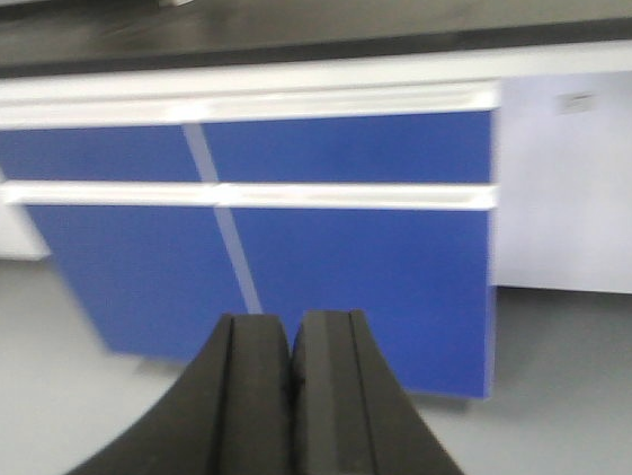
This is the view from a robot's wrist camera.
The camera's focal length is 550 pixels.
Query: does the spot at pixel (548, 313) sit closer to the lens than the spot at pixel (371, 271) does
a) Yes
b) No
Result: b
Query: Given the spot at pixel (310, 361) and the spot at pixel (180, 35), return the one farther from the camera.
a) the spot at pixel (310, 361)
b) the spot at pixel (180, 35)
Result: b
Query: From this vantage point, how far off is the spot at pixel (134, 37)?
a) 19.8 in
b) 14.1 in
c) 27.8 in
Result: c
